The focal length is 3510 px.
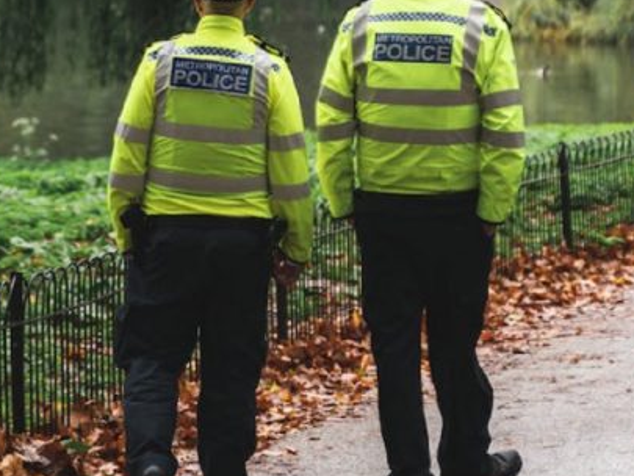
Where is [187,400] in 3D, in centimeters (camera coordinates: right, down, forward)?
(-63, 79, 1707)

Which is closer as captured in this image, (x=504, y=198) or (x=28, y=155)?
(x=504, y=198)

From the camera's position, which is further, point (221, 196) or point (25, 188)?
point (25, 188)

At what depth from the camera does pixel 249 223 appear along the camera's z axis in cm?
1195

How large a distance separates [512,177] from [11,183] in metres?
23.2

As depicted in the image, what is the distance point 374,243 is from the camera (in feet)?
39.6

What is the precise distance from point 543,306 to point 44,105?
4728 centimetres

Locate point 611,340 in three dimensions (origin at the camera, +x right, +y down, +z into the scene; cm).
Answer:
(166, 58, 1975)

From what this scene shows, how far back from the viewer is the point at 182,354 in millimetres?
12042

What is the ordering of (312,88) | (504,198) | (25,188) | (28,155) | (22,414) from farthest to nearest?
1. (312,88)
2. (28,155)
3. (25,188)
4. (22,414)
5. (504,198)

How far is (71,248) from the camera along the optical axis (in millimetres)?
24757

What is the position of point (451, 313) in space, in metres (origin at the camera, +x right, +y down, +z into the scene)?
(0.47, 0.26, 12.13)

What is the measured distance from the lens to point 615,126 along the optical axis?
46.2m

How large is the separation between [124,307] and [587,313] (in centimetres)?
998

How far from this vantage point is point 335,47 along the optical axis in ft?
38.9

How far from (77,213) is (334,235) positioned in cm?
652

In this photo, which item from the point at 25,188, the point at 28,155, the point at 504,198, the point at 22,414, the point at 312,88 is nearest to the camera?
the point at 504,198

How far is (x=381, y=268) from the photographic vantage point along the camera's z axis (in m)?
12.1

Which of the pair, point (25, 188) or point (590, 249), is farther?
point (25, 188)

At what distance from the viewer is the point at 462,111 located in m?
11.8

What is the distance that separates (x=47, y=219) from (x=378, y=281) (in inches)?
598

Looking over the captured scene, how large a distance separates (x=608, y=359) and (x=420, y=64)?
6938mm

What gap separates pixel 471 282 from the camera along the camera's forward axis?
1206 cm
